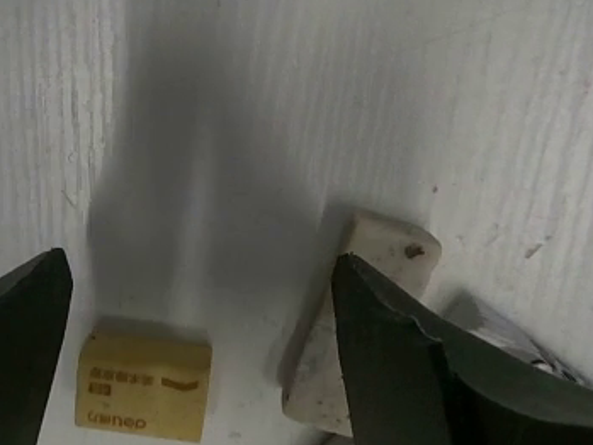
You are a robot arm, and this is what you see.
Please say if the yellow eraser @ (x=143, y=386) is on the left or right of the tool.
Left.
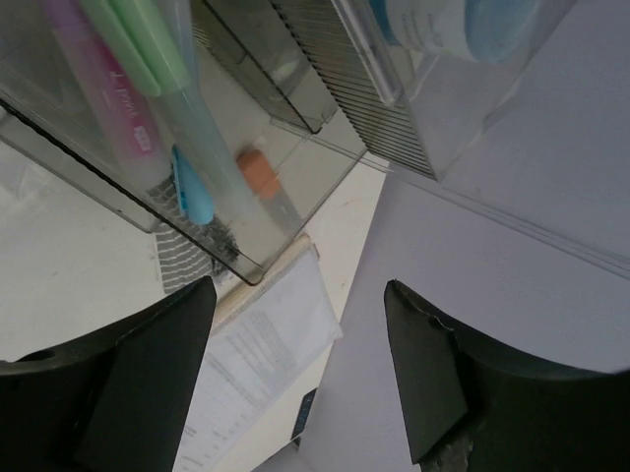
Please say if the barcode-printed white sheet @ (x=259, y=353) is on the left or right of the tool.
Left.
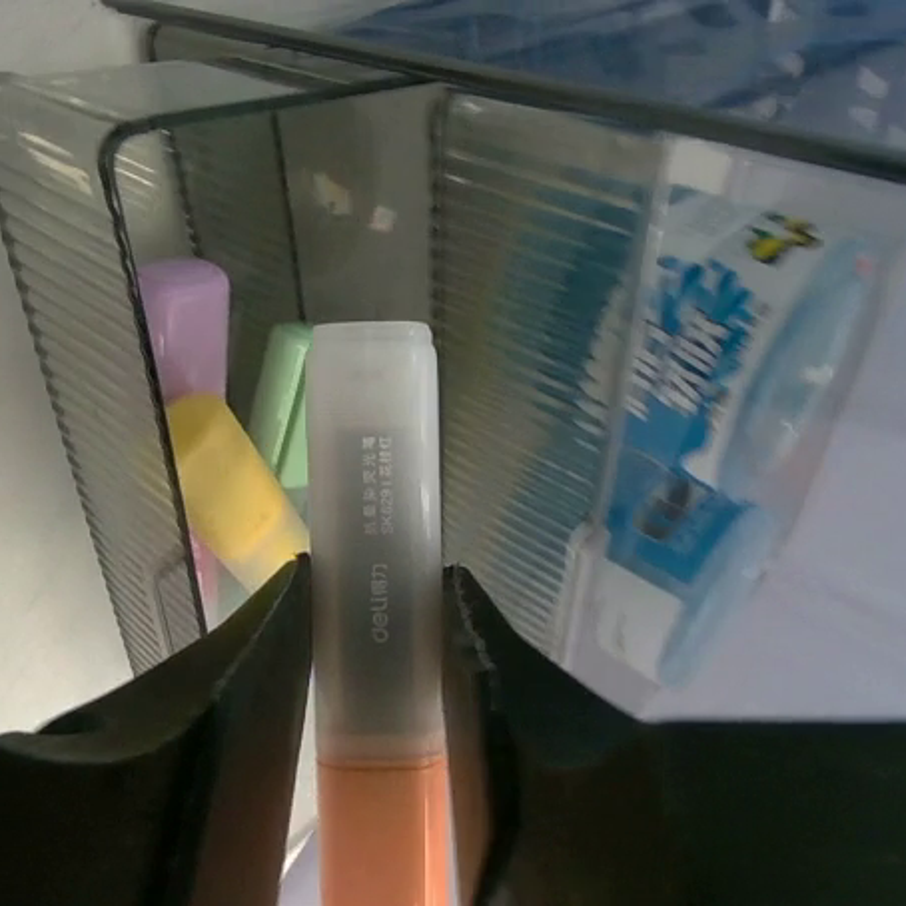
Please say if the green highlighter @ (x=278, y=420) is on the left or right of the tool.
Left.
